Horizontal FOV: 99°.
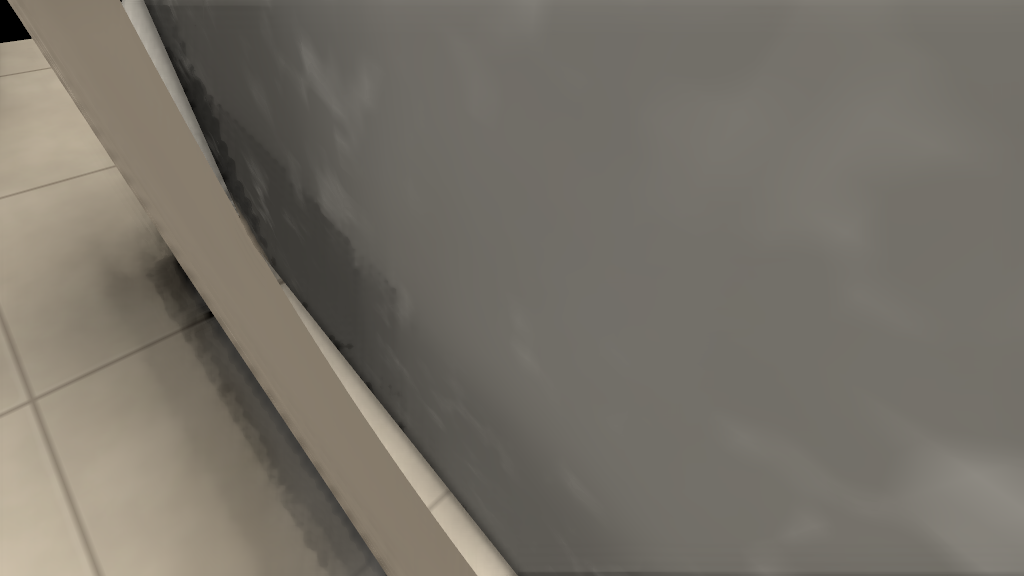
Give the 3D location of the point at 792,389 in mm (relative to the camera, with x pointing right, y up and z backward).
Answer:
(61, -22, -96)

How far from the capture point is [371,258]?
257mm

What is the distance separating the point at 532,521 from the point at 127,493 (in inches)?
14.04

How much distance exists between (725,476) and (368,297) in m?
0.241

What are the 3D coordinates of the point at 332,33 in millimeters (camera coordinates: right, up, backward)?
(-67, 95, -166)

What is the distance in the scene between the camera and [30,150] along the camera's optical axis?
61.3cm

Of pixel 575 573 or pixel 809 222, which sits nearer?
pixel 809 222

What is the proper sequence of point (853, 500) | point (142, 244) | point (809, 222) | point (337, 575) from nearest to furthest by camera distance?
point (809, 222)
point (853, 500)
point (337, 575)
point (142, 244)

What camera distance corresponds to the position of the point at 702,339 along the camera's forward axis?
107 millimetres

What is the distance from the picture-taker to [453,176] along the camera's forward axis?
6.00 inches

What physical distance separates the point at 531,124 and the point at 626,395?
3.42 inches

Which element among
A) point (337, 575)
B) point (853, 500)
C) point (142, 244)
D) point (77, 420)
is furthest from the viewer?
point (142, 244)

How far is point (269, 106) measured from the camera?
259 mm

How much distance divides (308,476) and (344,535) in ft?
0.208

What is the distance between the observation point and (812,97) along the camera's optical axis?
0.224ft

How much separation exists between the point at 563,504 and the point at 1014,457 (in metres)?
0.182

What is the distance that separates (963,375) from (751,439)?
4.8cm

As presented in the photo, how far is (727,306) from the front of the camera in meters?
0.098

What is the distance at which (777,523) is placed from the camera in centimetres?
11.9

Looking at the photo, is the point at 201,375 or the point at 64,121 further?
the point at 64,121

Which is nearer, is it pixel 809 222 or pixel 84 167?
pixel 809 222

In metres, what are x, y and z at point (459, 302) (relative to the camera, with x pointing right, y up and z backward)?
(-0.024, -0.007, -0.198)

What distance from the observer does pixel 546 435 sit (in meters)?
0.199
